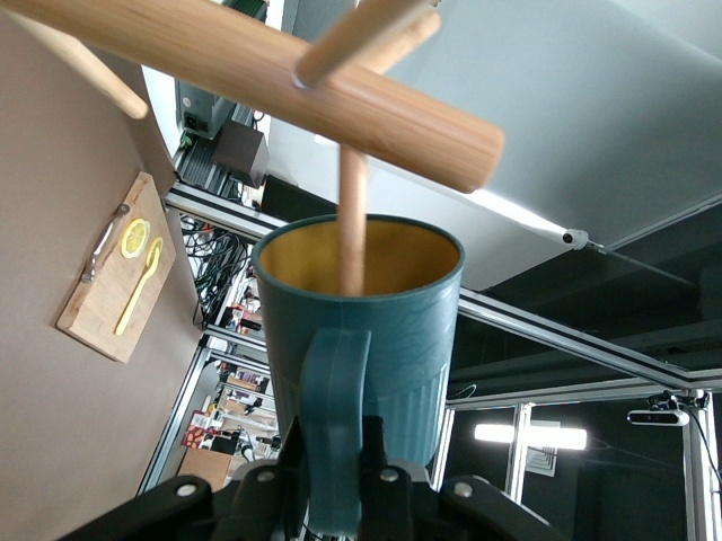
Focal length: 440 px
- In this picture, how far from the camera is the thin peg @ column 352, row 221? No need to be exact.
- 15cm
- What distance is there between the surface at column 454, row 158 and the thin peg @ column 352, row 221? No need to be exact.
- 4cm
- camera to the surface at column 40, row 339 distance pls
No need to be exact.
- 51cm
- Give me the depth of the surface at column 75, row 281. No need to be exact.
- 54cm
- Is the distance from the camera to the surface at column 106, row 265 smaller than the distance from the camera to the surface at column 465, row 162?
- no
- Camera-to-surface at column 424, row 472 range? No need to be exact.
- 13cm
- What distance is there between the surface at column 106, row 265 and the surface at column 465, row 162? No need to be exact.
- 58cm
- Please tell me the depth of the surface at column 454, row 158 as seen from the camera. No need to be exact.
- 14cm
